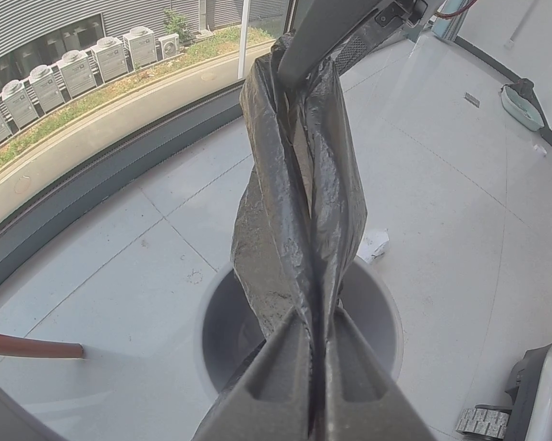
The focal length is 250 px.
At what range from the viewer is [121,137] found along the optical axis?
566 millimetres

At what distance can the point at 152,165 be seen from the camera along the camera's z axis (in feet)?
1.981

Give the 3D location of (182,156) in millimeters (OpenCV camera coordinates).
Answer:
(-253, -164, 643)

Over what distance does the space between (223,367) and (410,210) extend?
0.627 meters

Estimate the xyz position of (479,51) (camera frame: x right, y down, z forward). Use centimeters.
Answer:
(219.5, -178.4, 176.4)

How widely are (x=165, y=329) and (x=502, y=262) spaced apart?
0.926m

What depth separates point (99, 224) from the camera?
523mm

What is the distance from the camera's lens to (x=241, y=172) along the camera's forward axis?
642mm

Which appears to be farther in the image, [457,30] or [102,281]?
[457,30]

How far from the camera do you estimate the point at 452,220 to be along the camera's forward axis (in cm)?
65.6

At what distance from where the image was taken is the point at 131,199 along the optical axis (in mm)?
563

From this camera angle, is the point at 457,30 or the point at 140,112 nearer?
the point at 140,112

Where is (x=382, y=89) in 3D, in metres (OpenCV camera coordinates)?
(0.487, -0.602, 0.981)

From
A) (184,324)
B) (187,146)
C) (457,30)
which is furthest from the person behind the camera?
(457,30)

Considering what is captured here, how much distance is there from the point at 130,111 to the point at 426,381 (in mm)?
915

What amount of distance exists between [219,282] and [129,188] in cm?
45.2

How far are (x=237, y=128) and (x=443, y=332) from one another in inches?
30.64

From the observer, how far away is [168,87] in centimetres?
57.0

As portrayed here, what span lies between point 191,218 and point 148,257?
12.7 cm

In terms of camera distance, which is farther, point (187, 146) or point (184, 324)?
point (187, 146)

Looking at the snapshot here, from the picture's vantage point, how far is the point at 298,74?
92 mm

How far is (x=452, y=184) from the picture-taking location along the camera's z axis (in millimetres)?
733

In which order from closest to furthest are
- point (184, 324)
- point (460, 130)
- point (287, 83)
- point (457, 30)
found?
point (287, 83), point (184, 324), point (460, 130), point (457, 30)
